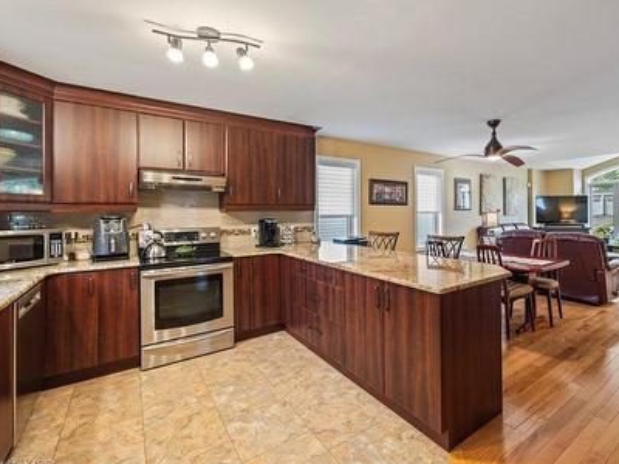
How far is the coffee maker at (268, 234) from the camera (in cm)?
377.0
